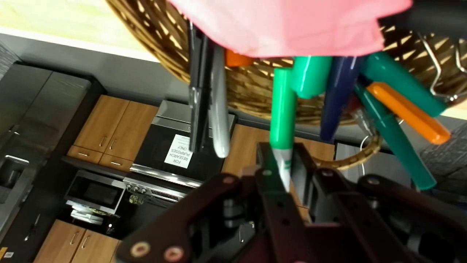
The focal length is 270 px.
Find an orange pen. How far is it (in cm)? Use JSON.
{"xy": [425, 124], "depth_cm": 11.5}
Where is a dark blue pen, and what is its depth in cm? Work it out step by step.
Location: (334, 91)
Endpoints: (326, 91), (349, 100)
Apparent size = √((349 − 326)² + (100 − 91)²) = 25 px
Actual size ≈ 1.1 cm
Depth = focal length × actual size / apparent size = 270 × 1.1 / 25 = 11.9 cm
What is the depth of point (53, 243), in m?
2.328
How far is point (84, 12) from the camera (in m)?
0.316
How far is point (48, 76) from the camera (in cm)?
261.5
